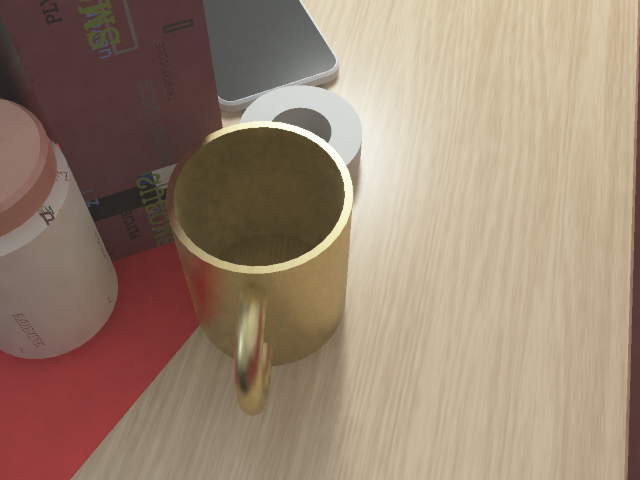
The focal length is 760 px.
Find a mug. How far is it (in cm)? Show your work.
Location: (263, 221)
Edges: (237, 124), (305, 356)
Span in the image = sqrt((305 - 237)^2 + (356 - 124)^2) = 242 px
True span: about 10.6 cm
Depth = focal length * true span / span in the image = 760 * 10.6 / 242 = 33.3 cm
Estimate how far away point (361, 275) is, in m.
0.362
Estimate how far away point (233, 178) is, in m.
0.326
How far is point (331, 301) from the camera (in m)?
0.314
